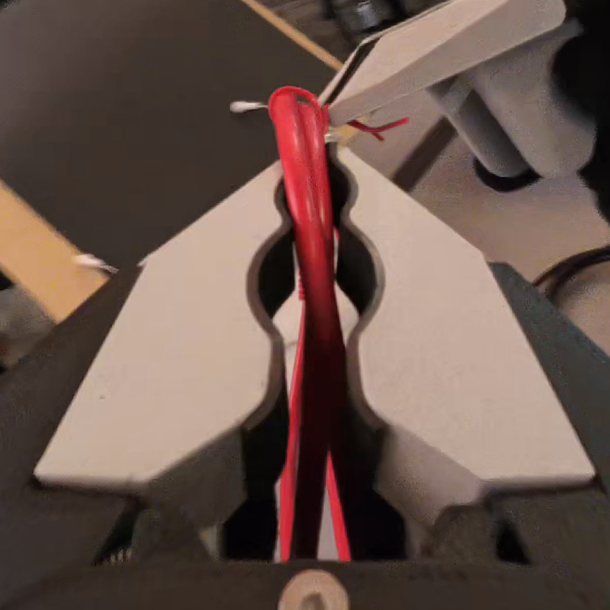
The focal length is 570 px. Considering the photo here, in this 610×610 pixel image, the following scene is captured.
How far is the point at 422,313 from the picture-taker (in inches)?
3.39

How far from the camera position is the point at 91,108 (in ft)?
1.672

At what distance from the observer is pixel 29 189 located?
0.487m

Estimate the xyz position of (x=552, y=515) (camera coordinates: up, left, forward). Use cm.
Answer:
(-2.1, -2.6, 6.4)

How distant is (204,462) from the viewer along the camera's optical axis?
0.229 ft

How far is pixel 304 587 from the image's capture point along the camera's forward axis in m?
0.056

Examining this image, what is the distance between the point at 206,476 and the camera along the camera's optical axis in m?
0.071

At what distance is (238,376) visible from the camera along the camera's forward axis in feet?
0.256

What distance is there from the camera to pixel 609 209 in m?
0.190

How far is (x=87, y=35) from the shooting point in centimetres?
54.3
